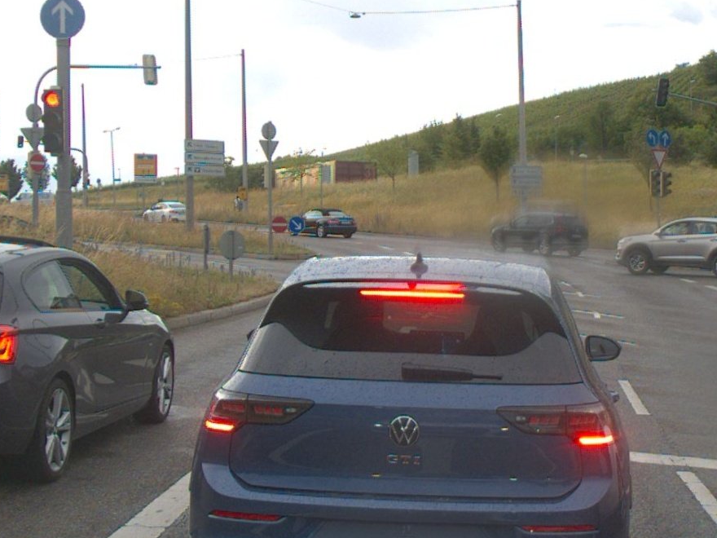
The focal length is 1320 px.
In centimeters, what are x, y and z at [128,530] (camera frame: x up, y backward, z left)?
(-130, -701, 120)

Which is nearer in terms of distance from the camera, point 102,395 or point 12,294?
point 12,294

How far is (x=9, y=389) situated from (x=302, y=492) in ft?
11.6

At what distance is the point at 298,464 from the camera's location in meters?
4.71

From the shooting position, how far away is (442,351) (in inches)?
189

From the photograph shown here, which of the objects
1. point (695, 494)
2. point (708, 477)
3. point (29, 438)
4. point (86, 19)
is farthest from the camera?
point (86, 19)

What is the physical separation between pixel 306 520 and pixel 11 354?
12.4 ft

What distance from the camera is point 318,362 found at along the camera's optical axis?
4.88 metres

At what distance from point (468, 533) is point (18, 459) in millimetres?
3760

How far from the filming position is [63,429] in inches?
331

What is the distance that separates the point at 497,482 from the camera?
4647 millimetres

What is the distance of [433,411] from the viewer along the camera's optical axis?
4667 millimetres

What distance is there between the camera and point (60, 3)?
59.1ft

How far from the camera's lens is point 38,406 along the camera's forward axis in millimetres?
7943

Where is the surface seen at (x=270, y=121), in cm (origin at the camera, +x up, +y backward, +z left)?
(510, -4771, 317)

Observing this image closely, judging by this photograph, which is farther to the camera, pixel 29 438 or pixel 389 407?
pixel 29 438

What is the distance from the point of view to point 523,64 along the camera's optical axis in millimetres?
67497

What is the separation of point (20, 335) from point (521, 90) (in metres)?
61.2

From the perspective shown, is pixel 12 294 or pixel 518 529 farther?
pixel 12 294

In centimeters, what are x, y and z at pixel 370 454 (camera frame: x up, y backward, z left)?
(-63, -469, -4)

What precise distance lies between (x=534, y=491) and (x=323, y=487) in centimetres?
75

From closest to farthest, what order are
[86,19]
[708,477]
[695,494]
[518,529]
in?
[518,529]
[695,494]
[708,477]
[86,19]

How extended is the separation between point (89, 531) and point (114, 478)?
1.51m
